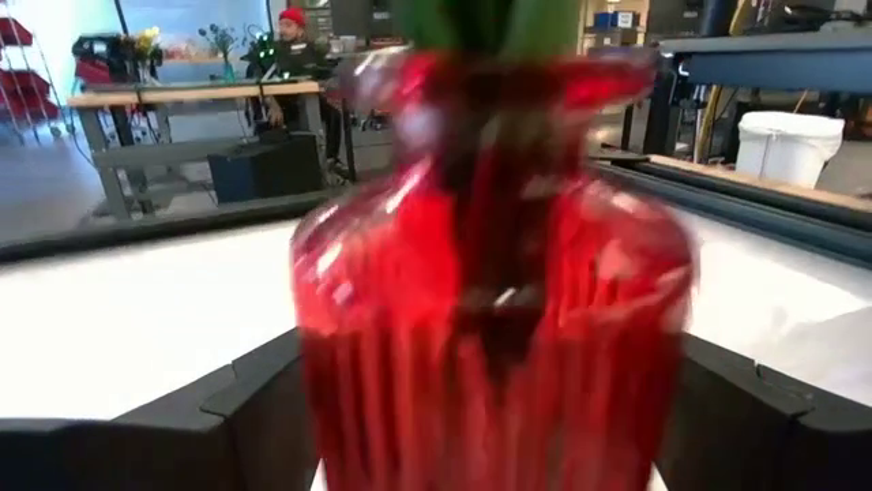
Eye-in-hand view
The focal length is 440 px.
Looking at this frame, how far are the fingertips from the red vase located at [493, 287]?
Options: 7.4 centimeters | 11.9 centimeters | 4.7 centimeters | 2.9 centimeters
4.7 centimeters
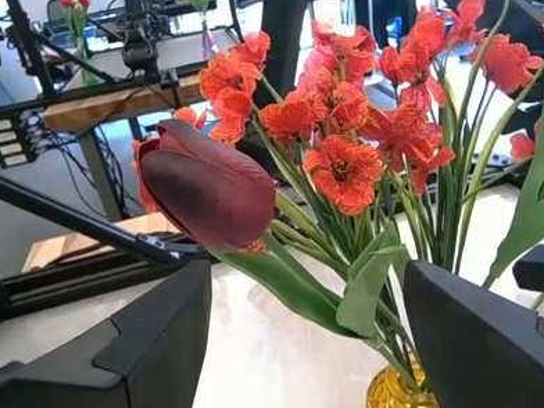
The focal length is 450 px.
Looking at this frame, how far are the fingertips from the red-orange sprays located at [355, 100]?
Options: 2.6 centimeters | 5.4 centimeters | 22.5 centimeters | 11.0 centimeters
11.0 centimeters
